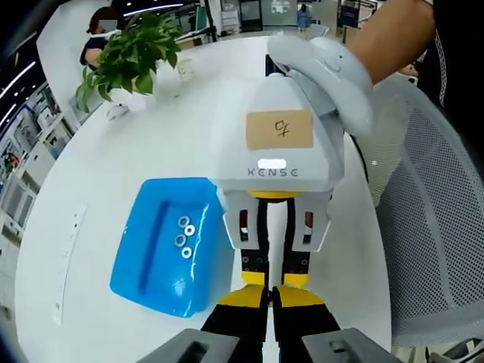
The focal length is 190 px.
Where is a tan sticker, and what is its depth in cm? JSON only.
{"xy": [288, 128], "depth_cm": 7.0}
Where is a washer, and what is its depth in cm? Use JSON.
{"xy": [184, 220], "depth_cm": 25.6}
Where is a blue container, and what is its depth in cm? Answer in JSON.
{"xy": [152, 275], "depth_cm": 20.9}
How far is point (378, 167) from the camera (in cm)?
32.3
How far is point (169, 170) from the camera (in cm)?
31.9
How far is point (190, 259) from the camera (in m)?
0.224
